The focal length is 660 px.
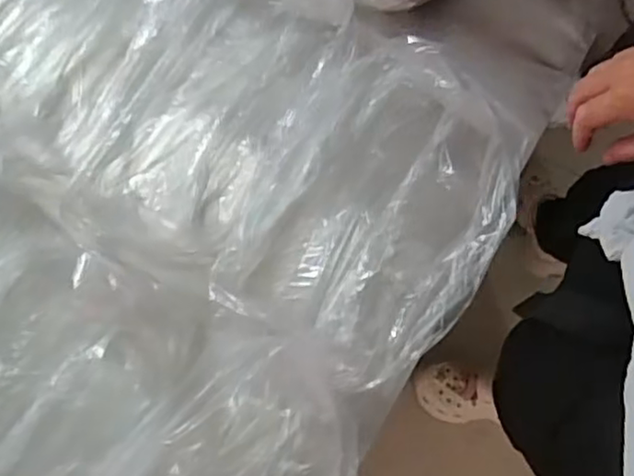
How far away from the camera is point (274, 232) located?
64.6 centimetres

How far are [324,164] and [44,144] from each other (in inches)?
10.97

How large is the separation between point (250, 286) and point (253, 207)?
79mm

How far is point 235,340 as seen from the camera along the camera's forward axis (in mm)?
596

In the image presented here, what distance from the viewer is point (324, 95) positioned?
2.133 ft

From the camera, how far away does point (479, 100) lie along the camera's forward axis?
24.71 inches

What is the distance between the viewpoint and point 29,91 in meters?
0.722

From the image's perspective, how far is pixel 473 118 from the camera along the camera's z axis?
618mm

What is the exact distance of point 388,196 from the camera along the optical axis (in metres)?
0.665

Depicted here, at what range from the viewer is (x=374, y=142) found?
68.4 centimetres

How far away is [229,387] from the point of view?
523 millimetres

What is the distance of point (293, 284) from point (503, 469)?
0.833 metres

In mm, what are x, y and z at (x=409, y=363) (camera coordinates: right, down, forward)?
(85, 111, 590)

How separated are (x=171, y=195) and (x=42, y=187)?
0.129 metres

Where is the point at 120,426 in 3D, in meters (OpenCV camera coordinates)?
(-0.176, 0.170, 0.620)

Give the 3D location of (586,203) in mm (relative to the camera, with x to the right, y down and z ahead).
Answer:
(492, -65, 1156)
